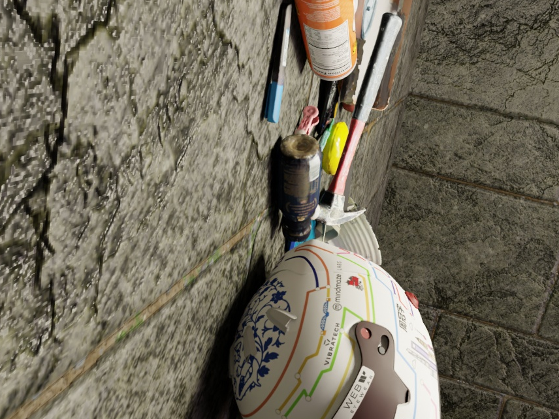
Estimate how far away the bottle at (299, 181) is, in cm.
76.7
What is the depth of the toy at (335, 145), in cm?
102.0
